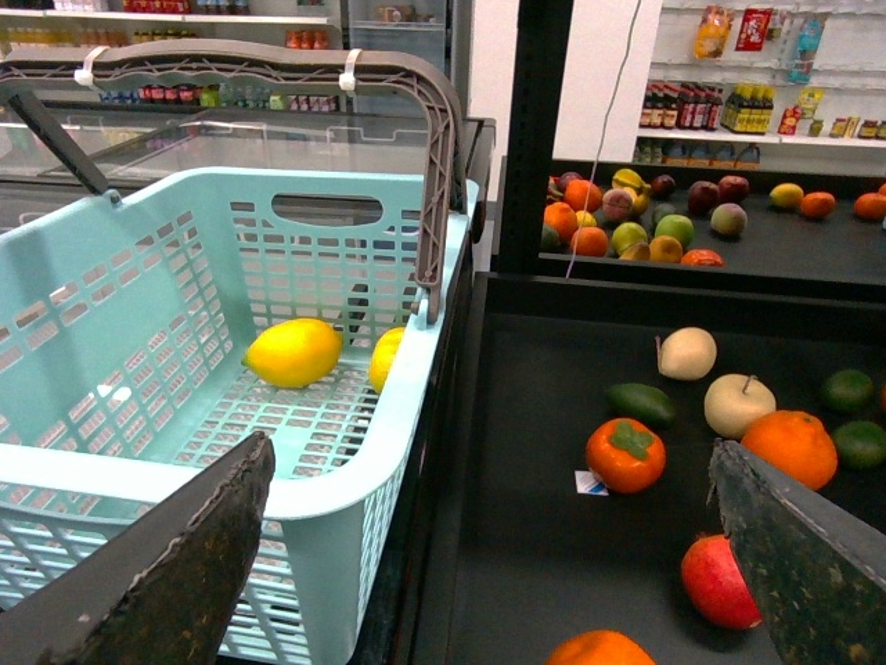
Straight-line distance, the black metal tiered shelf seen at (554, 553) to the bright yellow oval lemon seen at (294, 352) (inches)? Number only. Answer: 13.1
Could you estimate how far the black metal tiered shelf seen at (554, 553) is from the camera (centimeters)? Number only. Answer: 56.7
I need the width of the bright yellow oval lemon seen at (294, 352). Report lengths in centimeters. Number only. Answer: 6.7
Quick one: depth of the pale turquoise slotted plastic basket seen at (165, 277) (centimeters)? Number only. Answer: 46.6
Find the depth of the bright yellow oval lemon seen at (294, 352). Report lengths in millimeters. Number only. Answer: 495
